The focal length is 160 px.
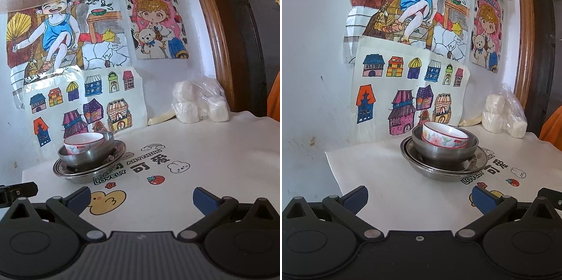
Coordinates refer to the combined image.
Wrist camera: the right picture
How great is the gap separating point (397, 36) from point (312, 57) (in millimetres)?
183

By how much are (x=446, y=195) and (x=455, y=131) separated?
13.3 cm

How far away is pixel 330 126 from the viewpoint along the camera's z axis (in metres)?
0.280

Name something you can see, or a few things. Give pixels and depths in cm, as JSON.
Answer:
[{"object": "steel bowl", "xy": [439, 151], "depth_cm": 25.8}, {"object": "wide steel plate", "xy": [479, 160], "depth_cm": 29.0}]

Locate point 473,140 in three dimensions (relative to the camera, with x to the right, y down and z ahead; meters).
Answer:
(0.097, -0.001, 0.294)

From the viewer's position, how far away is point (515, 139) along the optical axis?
0.543 m

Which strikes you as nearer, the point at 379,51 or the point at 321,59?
the point at 321,59

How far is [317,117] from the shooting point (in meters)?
0.256

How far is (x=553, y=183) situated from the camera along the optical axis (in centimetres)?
27.8

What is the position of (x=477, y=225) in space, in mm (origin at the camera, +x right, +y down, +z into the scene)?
(25, 38, 62)

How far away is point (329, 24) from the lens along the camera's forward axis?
7.73 inches

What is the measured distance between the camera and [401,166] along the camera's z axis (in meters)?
0.290

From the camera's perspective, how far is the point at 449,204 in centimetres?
21.2

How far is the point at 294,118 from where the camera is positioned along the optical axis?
22.5 centimetres

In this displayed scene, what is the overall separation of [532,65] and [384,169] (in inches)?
31.40

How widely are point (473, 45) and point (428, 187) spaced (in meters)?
0.480

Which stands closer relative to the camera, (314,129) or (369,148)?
(314,129)

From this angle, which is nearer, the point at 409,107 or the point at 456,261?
the point at 456,261
